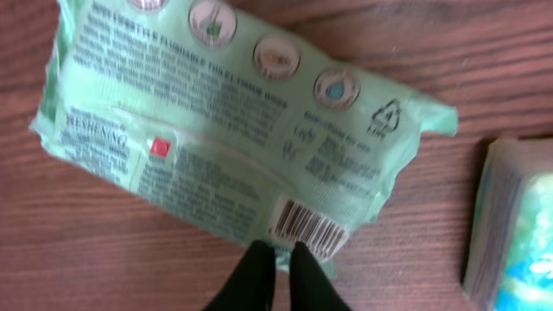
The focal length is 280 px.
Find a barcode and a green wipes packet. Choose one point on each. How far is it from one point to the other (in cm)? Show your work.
Barcode: pixel (300, 225), depth: about 10.1 cm
Green wipes packet: pixel (256, 135), depth: about 9.2 cm
Offset in the image plane: about 3.5 cm
Depth offset = 10.1 - 9.2 = 0.9 cm
Straight-line distance = sqrt(offset in the image plane^2 + depth offset^2) = sqrt(3.5^2 + 0.9^2) = 3.6 cm
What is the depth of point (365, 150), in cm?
9.0
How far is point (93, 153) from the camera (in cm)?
9.6
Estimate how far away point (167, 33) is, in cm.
8.2
